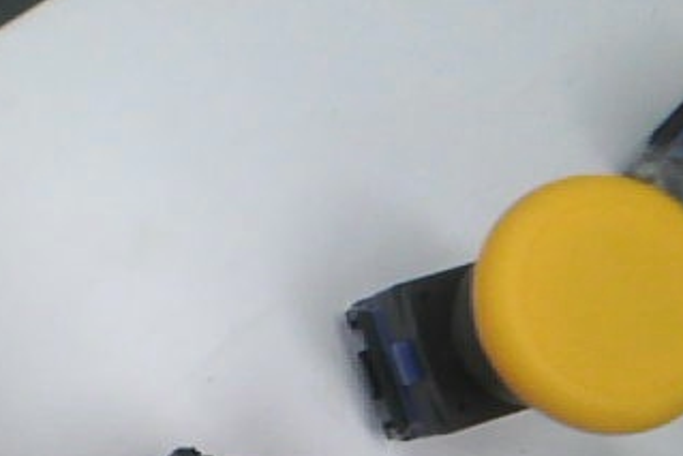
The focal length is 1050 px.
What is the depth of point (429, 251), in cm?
22.7
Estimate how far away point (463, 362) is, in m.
0.177
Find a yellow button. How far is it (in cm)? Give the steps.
Position in the image: (602, 283)
Endpoints: (603, 176), (603, 431)
Span in pixels = 431 - 176 = 255 px
Real span ≈ 3.7 cm
Depth = focal length × real span / span in pixels = 1050 × 3.7 / 255 = 15.2 cm
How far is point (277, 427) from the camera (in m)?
0.218
